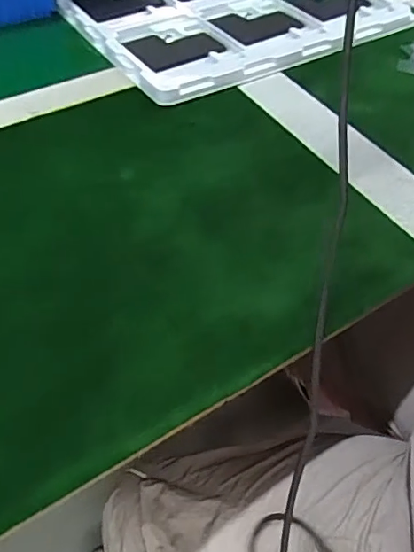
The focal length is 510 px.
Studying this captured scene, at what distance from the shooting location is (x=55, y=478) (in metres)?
0.255

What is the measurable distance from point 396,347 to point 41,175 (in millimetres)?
408

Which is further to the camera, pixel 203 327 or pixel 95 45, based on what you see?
pixel 95 45

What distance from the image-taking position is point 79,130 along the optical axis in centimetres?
43.0

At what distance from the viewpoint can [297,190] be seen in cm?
38.4

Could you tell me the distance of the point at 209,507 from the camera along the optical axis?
0.449m

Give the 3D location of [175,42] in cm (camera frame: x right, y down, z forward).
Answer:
(-3.2, -24.3, 53.1)

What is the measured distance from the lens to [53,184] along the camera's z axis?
384 mm

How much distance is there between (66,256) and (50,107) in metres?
0.182

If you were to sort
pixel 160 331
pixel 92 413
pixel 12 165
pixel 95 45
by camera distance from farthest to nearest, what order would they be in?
pixel 95 45, pixel 12 165, pixel 160 331, pixel 92 413

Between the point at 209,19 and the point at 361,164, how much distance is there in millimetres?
261

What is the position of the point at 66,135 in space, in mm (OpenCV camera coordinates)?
(-116, -117, 424)

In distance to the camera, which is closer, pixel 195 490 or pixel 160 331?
pixel 160 331

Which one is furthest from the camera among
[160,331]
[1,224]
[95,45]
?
[95,45]

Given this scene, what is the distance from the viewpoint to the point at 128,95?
466 mm

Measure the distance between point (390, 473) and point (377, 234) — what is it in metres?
0.204

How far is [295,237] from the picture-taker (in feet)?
1.137

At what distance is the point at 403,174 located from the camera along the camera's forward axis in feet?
1.306

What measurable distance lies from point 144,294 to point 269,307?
79 millimetres

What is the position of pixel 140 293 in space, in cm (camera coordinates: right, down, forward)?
(-4.1, 1.1, 31.9)

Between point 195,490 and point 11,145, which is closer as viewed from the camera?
point 11,145

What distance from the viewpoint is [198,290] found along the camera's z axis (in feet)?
1.047

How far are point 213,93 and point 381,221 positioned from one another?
204mm
